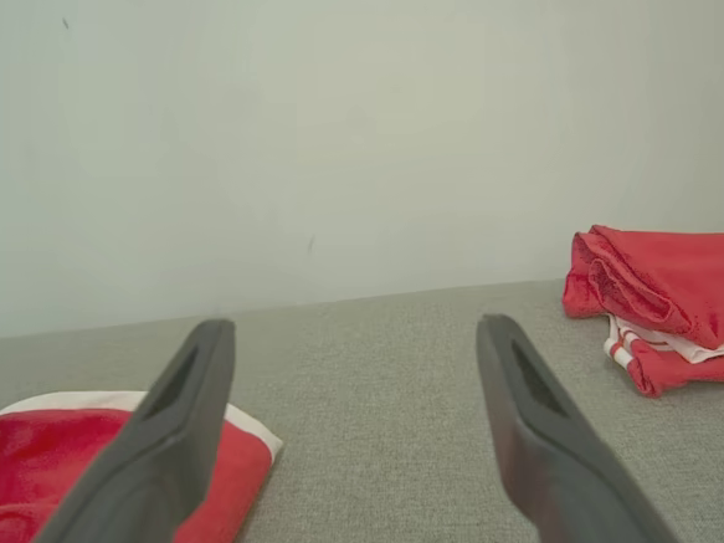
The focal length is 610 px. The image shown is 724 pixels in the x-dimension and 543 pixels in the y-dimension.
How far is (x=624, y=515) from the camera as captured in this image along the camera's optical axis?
0.07 metres

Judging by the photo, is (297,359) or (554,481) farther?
(297,359)

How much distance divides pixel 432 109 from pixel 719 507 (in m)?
0.45

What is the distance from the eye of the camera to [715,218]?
2.001ft

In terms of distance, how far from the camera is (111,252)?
67.4 centimetres

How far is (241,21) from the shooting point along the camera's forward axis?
1.931ft

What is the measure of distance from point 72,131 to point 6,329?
0.833 ft

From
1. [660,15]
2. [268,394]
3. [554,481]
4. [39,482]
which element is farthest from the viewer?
[660,15]

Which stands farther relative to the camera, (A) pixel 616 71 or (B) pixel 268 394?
(A) pixel 616 71

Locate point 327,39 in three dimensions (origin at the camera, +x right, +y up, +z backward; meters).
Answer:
(-0.032, 0.216, -0.588)

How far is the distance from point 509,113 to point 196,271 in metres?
0.36

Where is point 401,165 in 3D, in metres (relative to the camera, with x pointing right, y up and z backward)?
(0.040, 0.105, -0.620)

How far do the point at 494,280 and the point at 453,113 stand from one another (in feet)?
0.58

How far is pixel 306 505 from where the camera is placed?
268mm

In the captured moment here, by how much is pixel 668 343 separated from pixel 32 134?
61.7 cm

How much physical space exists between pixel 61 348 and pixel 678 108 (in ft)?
1.90

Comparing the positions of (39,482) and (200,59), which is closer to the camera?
(39,482)

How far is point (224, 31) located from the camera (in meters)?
0.59

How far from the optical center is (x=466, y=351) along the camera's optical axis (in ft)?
1.23

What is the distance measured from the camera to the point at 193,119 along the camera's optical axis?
0.62 metres

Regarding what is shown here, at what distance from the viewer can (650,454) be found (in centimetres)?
26.8

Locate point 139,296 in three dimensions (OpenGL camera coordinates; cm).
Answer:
(-24.8, -2.8, -68.8)

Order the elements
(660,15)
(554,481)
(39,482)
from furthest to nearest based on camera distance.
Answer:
(660,15), (39,482), (554,481)
